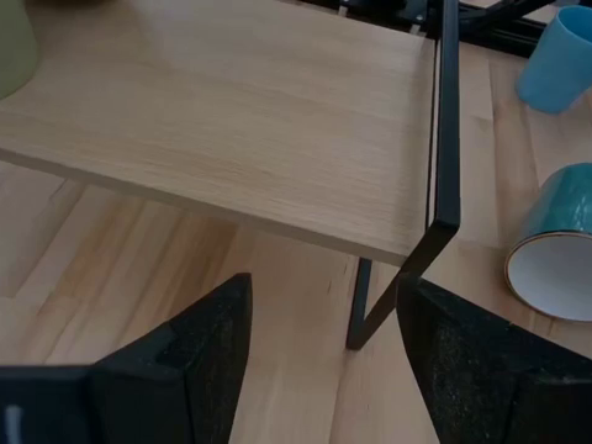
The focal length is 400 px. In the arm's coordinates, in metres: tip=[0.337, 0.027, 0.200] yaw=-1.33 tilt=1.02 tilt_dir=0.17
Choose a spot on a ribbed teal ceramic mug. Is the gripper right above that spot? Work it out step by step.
Ribbed teal ceramic mug: pixel (579, 276)
Going straight down, the gripper lands at: (273, 439)
Offset right in the image: about 0.240 m
Offset up in the image: about 0.114 m
Image right, in the arm's axes = (cos(yaw), sin(yaw)) = (cos(-1.33), sin(-1.33)) = (0.238, -0.971)
Image up, in the arm's axes = (-sin(yaw), cos(yaw)) = (0.971, 0.238)
Move = offset right * image right + offset up * image up = 0.240 * (0.238, -0.971) + 0.114 * (0.971, 0.238) = (0.168, -0.206) m
Goal = tip + move = (0.337, 0.027) + (0.168, -0.206) = (0.505, -0.179) m
Length of the move = sqrt(0.168^2 + (-0.206)^2) = 0.266 m
Lined up (within 0.02 m)? 0.266 >= 0.02, so no
